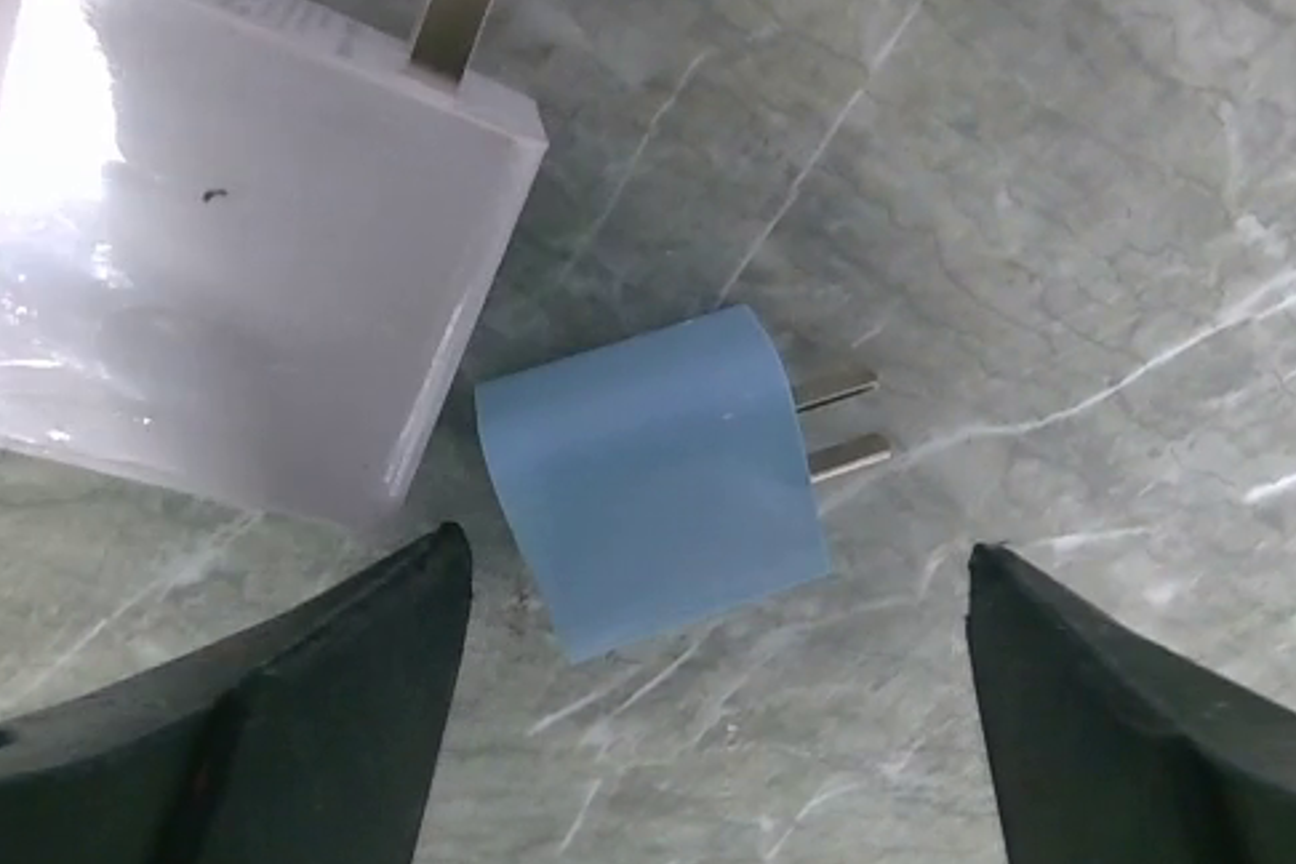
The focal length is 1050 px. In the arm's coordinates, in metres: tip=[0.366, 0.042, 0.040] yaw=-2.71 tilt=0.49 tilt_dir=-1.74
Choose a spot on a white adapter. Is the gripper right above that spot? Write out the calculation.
White adapter: pixel (201, 260)
Spot straight below the gripper: (715, 557)
Offset right in the image ≈ -0.058 m
Offset up in the image ≈ 0.050 m
Image right, in the arm's axes = (cos(yaw), sin(yaw)) = (cos(-2.71), sin(-2.71)) = (-0.908, -0.418)
Image up, in the arm's axes = (-sin(yaw), cos(yaw)) = (0.418, -0.908)
Move = offset right × image right + offset up × image up = -0.058 × (-0.908, -0.418) + 0.050 × (0.418, -0.908) = (0.074, -0.021) m
Target = tip + move = (0.366, 0.042) + (0.074, -0.021) = (0.440, 0.021) m
Distance to move = √(0.074² + (-0.021)²) = 0.077 m
Lined up (within 0.02 m)? 0.077 ≥ 0.02, so no
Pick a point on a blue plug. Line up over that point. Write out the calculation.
Blue plug: pixel (660, 478)
Spot straight below the gripper: (715, 557)
Offset right in the image ≈ -0.008 m
Offset up in the image ≈ 0.015 m
Image right, in the arm's axes = (cos(yaw), sin(yaw)) = (cos(-2.71), sin(-2.71)) = (-0.908, -0.418)
Image up, in the arm's axes = (-sin(yaw), cos(yaw)) = (0.418, -0.908)
Move = offset right × image right + offset up × image up = -0.008 × (-0.908, -0.418) + 0.015 × (0.418, -0.908) = (0.014, -0.010) m
Target = tip + move = (0.366, 0.042) + (0.014, -0.010) = (0.380, 0.032) m
Distance to move = √(0.014² + (-0.010)²) = 0.017 m
Lined up before the move (within 0.02 m)? 0.017 < 0.02, so yes
